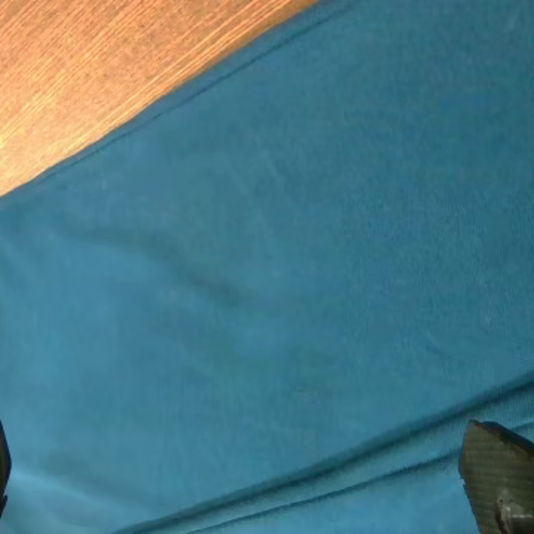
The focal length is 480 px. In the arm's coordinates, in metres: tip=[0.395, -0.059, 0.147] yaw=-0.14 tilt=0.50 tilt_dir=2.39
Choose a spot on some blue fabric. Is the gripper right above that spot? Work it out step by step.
Blue fabric: pixel (383, 245)
Spot straight below the gripper: (376, 294)
Offset right in the picture ≈ 0.002 m
Offset up in the picture ≈ 0.024 m
Picture right, in the arm's axes = (cos(yaw), sin(yaw)) = (cos(-0.14), sin(-0.14)) = (0.990, -0.140)
Picture up, in the arm's axes = (-sin(yaw), cos(yaw)) = (0.140, 0.990)
Move = offset right · picture right + offset up · picture up = 0.002 · (0.990, -0.140) + 0.024 · (0.140, 0.990) = (0.005, 0.023) m
Goal = tip + move = (0.395, -0.059) + (0.005, 0.023) = (0.400, -0.036) m
Distance to move = √(0.005² + 0.023²) = 0.024 m
Lined up (within 0.02 m)? 0.024 ≥ 0.02, so no
